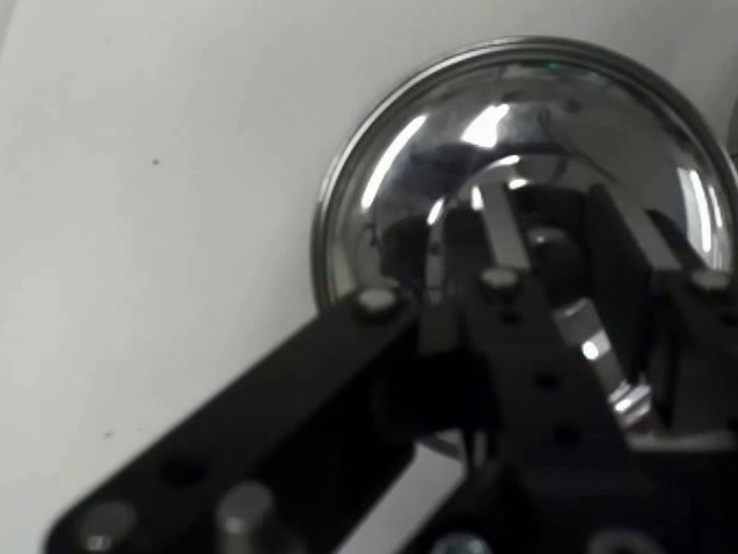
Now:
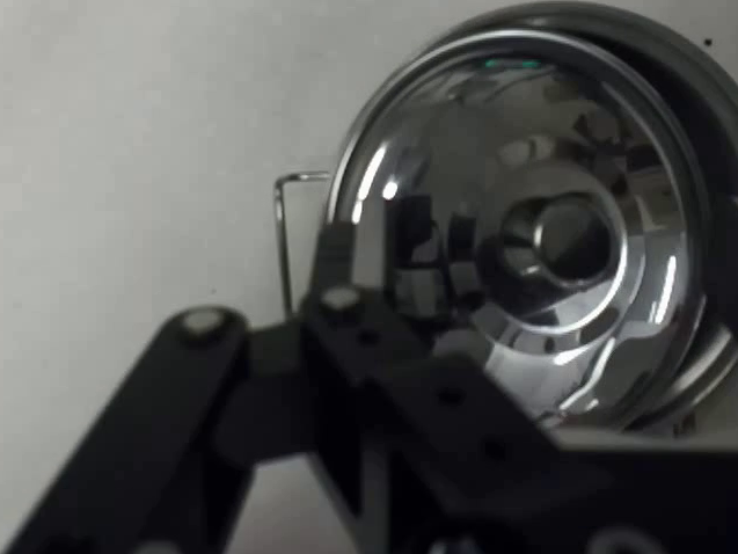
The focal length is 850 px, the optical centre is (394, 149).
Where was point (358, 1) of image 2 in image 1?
[694, 1]
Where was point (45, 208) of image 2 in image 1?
hidden
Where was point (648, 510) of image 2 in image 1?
on the gripper
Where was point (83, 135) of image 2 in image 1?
hidden
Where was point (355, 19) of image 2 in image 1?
[694, 17]
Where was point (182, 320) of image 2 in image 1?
on the gripper
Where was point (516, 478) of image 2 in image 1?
on the gripper
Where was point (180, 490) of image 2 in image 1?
on the gripper
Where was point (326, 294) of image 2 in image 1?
on the gripper
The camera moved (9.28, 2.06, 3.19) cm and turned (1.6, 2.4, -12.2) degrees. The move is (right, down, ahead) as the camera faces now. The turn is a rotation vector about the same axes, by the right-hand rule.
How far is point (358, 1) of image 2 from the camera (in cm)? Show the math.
Same point in image 1: (694, 1)
Lens distortion: small
Corrected for the turn = (694, 1) rotated by (-1.6, -2.4, 12.2) degrees = (675, 89)
Disparity in x = 675 - 358 = 317 px
Pixels from centre = 675 - 394 = 281 px
Depth = (focal length · move right - pixels from centre · move ahead) / disparity = (850 · 9.28 - 281 · 3.19) / 317 = (7888 - 896.39) / 317 = 6991.61 / 317 = 22.1 cm
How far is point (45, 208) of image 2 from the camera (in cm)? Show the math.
Same point in image 1: hidden, so can't triangulate
Depth ≈ 22.1 cm
